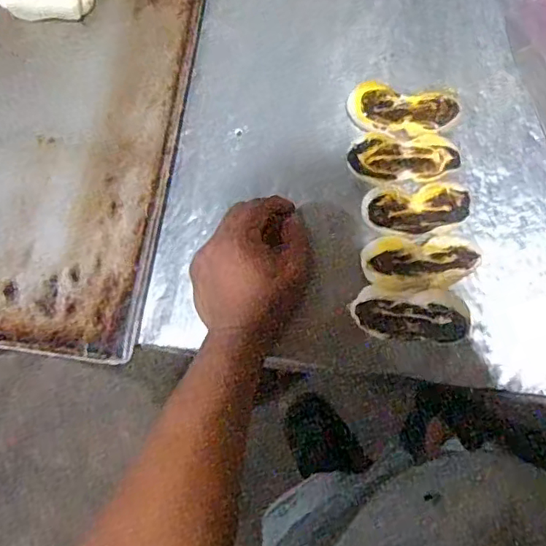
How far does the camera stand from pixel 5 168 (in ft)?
1.79

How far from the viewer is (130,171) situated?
535mm

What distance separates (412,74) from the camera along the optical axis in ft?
1.71

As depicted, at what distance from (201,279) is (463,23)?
35.9 cm

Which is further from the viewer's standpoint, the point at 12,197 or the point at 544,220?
the point at 12,197

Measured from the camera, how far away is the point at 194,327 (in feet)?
1.74

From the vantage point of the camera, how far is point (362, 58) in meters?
0.53

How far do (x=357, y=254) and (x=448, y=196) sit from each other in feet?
0.32

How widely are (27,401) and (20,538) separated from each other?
1.123ft

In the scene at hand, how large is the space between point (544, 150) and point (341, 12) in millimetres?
240

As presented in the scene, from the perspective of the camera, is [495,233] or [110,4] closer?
[495,233]

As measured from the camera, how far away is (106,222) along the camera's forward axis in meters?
0.53

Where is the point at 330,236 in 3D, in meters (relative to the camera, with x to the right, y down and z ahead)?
(0.052, -0.034, 0.496)

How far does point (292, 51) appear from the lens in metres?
0.54

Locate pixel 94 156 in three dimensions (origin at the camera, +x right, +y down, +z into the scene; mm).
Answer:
(-170, -114, 539)

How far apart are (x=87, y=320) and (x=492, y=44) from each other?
465mm

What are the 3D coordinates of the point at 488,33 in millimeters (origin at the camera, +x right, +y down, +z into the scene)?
(215, -239, 513)

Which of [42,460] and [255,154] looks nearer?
[255,154]

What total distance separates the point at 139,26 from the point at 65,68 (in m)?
0.08

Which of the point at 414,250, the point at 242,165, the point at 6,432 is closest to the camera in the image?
the point at 414,250

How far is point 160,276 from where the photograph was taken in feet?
1.73

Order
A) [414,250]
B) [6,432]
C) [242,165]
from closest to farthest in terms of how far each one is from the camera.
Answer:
[414,250] → [242,165] → [6,432]

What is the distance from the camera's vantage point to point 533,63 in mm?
504
